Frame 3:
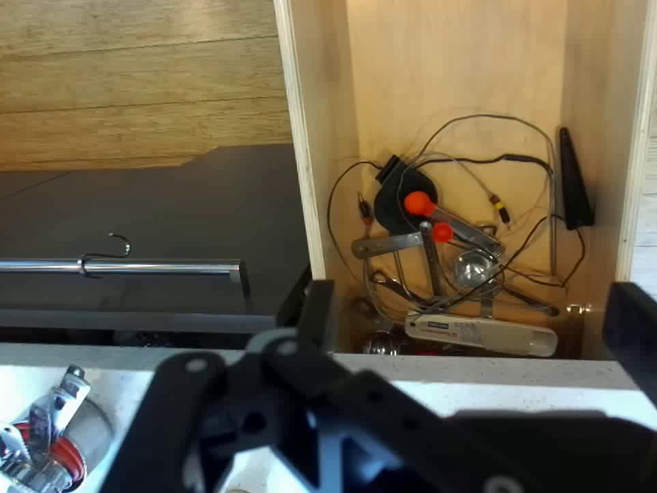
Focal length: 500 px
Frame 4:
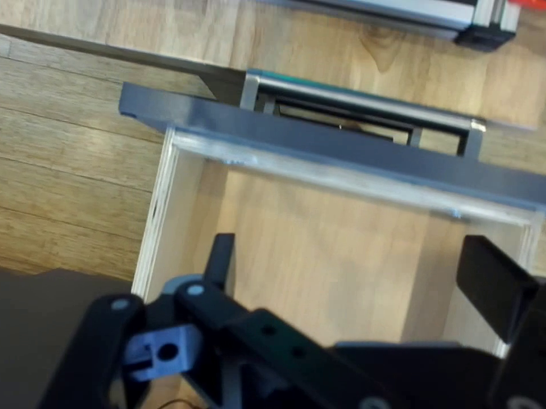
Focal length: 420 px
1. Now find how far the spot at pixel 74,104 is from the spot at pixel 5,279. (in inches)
20.9 inches
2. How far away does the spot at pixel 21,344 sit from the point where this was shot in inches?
25.5 inches
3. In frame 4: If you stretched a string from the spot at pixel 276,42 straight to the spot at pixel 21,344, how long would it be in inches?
23.6 inches
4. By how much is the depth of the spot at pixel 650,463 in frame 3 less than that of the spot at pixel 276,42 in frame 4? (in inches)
12.9 inches
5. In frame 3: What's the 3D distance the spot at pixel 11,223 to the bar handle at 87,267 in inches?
17.8 inches
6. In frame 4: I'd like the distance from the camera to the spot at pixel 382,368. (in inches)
3.5 inches
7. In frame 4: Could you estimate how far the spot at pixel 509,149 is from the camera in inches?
44.1 inches
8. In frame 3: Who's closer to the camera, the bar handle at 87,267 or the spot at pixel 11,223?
The bar handle at 87,267
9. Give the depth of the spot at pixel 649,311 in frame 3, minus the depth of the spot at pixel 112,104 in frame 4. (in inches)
-42.3 inches
